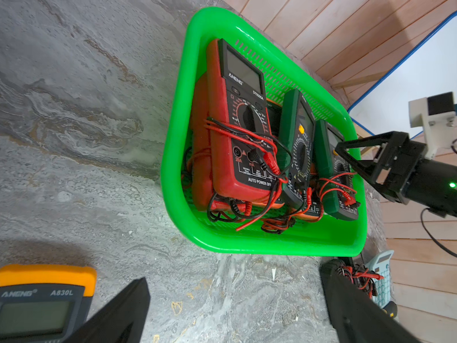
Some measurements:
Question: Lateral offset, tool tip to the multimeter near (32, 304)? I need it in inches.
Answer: Left: 6.2 in

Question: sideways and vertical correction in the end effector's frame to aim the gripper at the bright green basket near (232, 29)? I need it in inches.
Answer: Left: 0.3 in; up: 5.2 in

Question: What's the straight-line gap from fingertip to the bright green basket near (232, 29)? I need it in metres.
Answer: ~0.266 m

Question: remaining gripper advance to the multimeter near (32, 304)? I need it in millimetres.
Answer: ~27 mm

